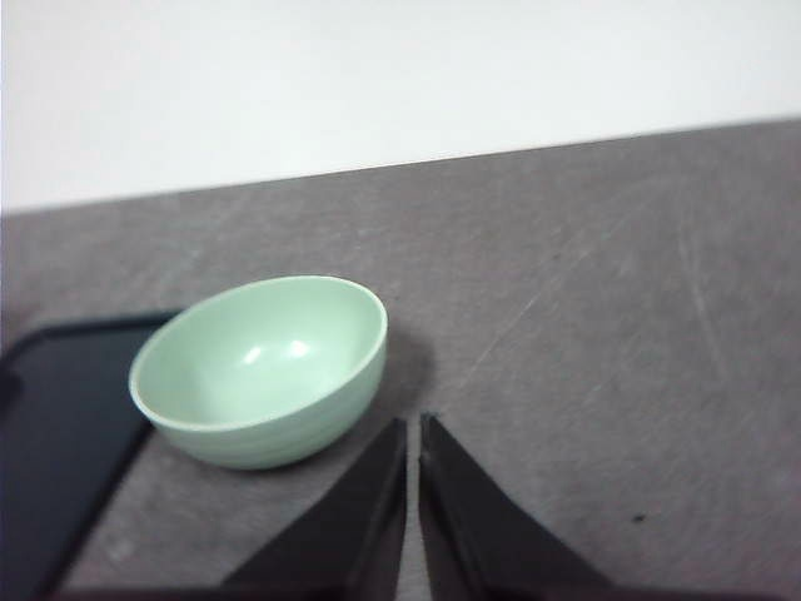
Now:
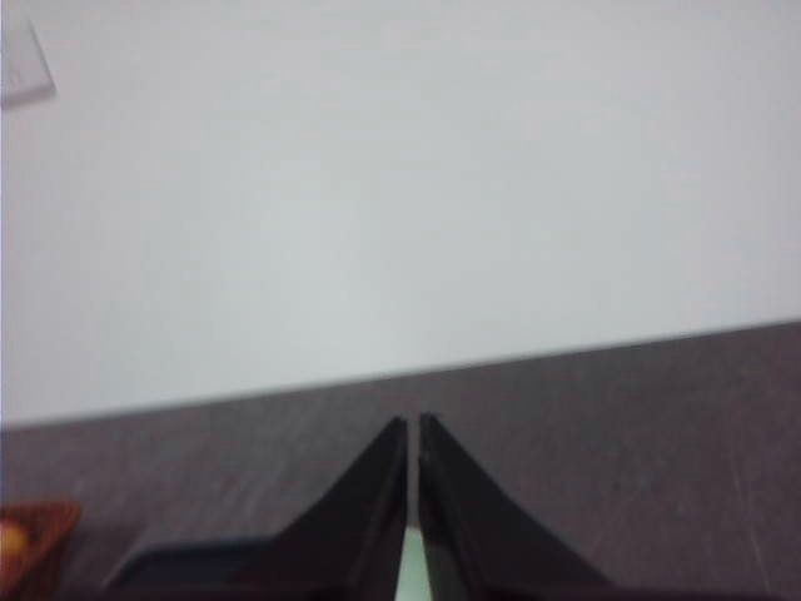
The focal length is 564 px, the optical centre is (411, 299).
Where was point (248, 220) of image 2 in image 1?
out of view
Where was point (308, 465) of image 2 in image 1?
[228, 251]
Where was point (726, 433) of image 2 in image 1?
[676, 211]
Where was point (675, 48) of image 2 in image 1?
out of view
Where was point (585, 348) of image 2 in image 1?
[536, 146]
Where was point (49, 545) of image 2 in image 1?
out of view
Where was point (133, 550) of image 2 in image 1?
[27, 327]
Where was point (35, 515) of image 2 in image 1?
out of view
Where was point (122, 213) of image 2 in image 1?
out of view
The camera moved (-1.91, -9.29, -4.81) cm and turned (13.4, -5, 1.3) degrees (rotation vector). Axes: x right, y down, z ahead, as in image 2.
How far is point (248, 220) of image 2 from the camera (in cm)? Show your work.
Match in image 1: out of view, so can't triangulate
Depth ≈ 76.2 cm
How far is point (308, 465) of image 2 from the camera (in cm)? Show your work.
Match in image 1: (228, 251)
Lens distortion: small
Corrected for the turn = (228, 251) rotated by (-13.4, 5, -1.3) degrees = (280, 387)
Shift in y = 387 − 465 = -78 px
Pixels from centre = 387 − 299 = 88 px
Depth = (focal length × move down − pixels from centre × move ahead) ÷ shift = (564 × (-9.29) − 88 × (-4.81)) ÷ (-78) = (-5239.56 − (-423.28)) ÷ (-78) = -4816.28 ÷ (-78) = 61.7 cm
